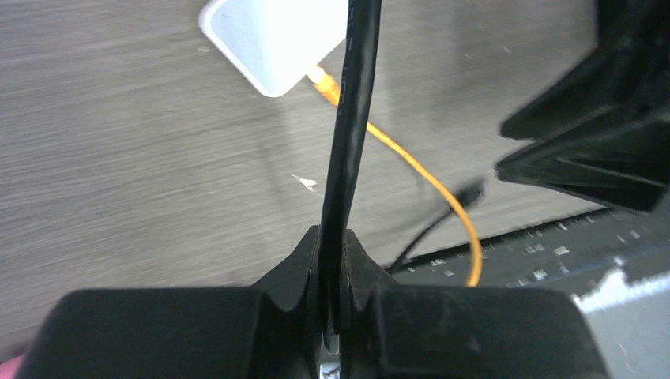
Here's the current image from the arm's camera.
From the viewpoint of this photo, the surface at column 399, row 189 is 30.8 cm away.
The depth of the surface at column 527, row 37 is 27.8 cm.
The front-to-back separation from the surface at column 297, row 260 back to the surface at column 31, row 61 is 12.9 cm.
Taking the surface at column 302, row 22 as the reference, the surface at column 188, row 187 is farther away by 4.9 cm.
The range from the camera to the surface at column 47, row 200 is 26.2 cm.
